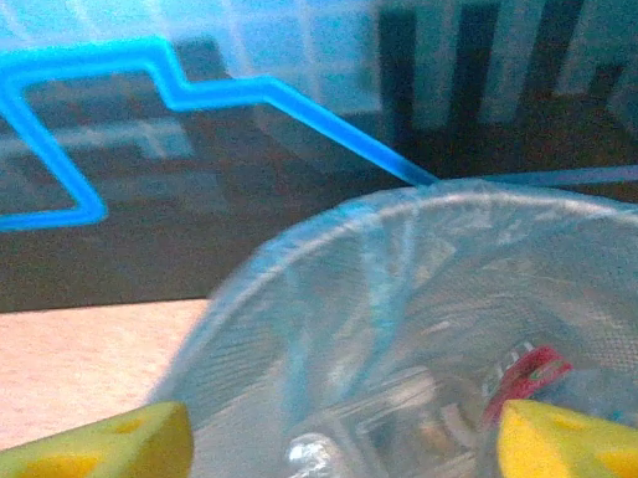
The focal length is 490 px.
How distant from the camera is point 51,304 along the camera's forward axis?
51.9 centimetres

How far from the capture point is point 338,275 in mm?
195

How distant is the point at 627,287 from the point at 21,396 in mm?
521

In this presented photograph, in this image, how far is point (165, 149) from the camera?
33.3 cm

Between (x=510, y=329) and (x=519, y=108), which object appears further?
(x=519, y=108)

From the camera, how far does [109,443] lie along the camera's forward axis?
74mm

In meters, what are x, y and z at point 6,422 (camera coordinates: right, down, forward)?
(-0.295, 0.174, 0.464)

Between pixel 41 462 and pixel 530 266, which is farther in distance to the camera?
pixel 530 266

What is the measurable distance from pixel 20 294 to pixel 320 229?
0.436 meters

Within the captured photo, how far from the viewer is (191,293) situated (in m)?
0.503

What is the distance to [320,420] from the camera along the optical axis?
233 mm

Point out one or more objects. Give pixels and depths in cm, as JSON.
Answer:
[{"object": "tall translucent grey bin", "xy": [310, 301], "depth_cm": 19.5}, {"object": "light blue bag", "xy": [366, 271], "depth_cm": 20.1}]

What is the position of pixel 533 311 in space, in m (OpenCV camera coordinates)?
(0.110, 0.037, 0.244)

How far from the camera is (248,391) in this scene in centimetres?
19.3

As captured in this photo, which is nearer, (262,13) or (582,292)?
(582,292)

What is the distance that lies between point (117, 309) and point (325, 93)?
350 mm

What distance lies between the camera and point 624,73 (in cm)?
27.9

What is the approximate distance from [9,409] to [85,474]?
0.498m
